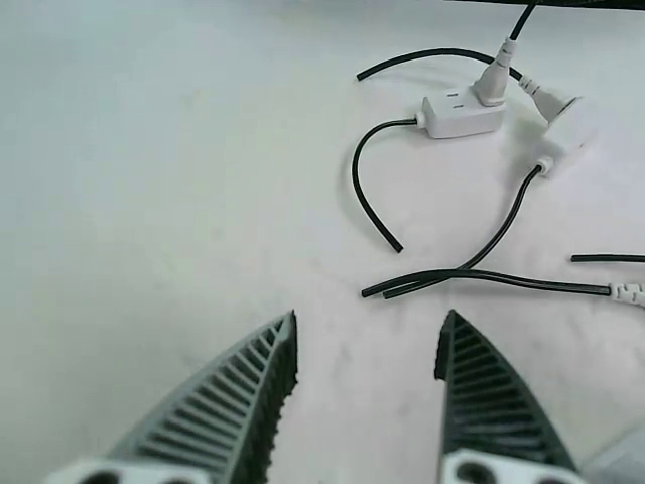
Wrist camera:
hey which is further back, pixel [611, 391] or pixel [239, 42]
pixel [239, 42]
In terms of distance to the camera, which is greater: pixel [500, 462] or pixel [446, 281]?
pixel [446, 281]
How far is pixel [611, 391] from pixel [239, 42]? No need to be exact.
359 millimetres
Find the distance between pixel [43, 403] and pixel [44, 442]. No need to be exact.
19 millimetres
